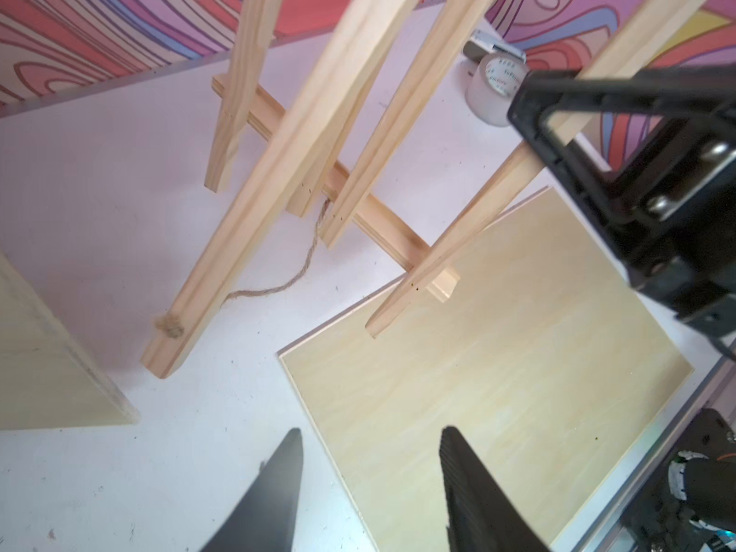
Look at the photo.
the spot at pixel (340,497)/the spot at pixel (74,62) farther from lens = the spot at pixel (74,62)
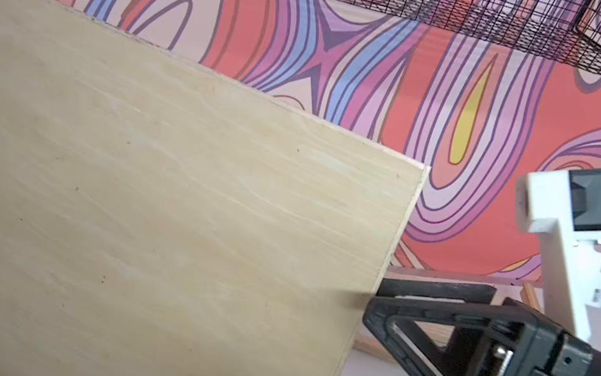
the spot at pixel (559,72)/the spot at pixel (155,161) farther from lens = the spot at pixel (559,72)
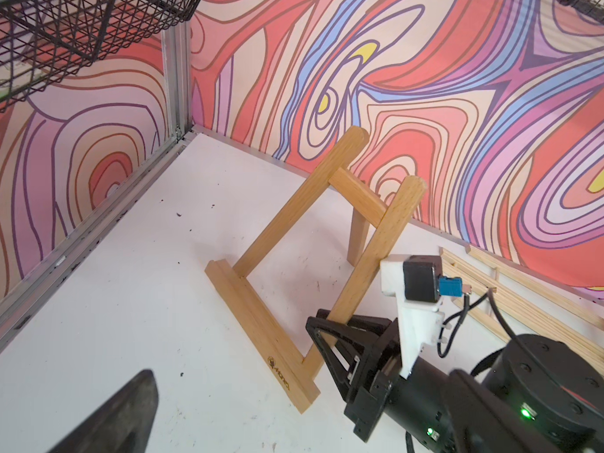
the spot at pixel (421,241)/the spot at pixel (558,452) farther from lens = the spot at pixel (421,241)
